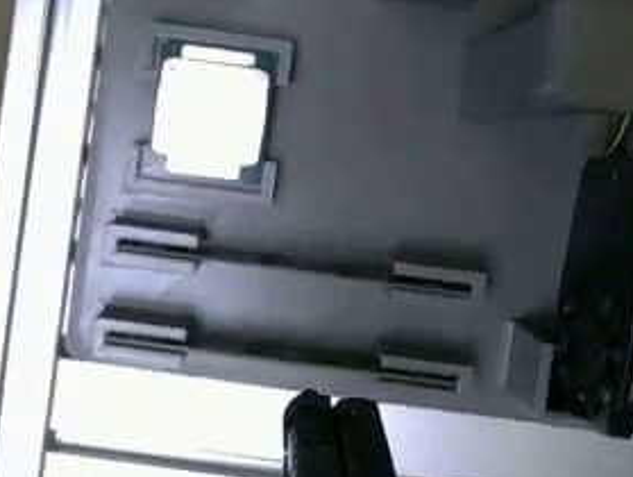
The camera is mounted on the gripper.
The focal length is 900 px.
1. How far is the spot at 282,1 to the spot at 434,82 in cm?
Approximately 6.8 cm.
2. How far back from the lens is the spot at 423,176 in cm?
Looks like 35.8 cm.
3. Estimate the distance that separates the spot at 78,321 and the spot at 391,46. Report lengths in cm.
Around 16.7 cm.
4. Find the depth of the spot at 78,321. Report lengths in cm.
35.7 cm or so.
